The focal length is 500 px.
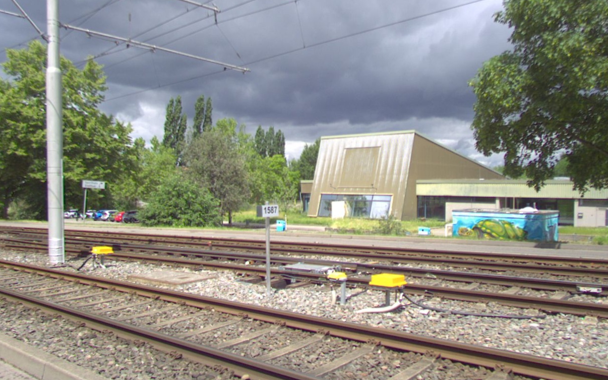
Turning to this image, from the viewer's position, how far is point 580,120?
1611cm

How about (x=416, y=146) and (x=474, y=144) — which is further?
(x=416, y=146)

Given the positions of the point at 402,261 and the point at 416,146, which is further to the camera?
the point at 416,146

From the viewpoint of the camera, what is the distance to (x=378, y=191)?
57593mm

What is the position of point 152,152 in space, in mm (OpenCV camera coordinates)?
(-20977, -4986, 68887)

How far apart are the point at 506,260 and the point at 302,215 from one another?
52776 millimetres

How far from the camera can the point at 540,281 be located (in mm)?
7912

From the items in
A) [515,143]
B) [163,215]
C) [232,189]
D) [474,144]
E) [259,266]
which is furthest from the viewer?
[232,189]

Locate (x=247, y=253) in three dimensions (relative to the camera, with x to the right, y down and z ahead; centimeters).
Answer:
(-160, 173, 1402)

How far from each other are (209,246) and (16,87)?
36518mm

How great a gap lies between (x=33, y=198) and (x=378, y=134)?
37.1 meters

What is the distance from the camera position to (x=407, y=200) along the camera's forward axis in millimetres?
55680

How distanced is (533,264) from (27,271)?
1046 centimetres

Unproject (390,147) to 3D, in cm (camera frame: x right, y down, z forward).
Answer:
(998, -477, 5834)

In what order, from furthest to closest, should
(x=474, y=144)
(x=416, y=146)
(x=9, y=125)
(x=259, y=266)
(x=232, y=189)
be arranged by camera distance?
(x=416, y=146)
(x=9, y=125)
(x=232, y=189)
(x=474, y=144)
(x=259, y=266)

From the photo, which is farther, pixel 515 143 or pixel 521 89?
pixel 515 143

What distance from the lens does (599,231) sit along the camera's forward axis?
128 feet

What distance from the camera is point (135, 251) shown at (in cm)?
1473

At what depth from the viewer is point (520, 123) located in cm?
1577

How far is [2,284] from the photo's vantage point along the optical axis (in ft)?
32.0

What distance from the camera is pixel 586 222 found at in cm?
4687

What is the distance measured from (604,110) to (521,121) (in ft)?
14.0

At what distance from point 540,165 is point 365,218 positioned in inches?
1591
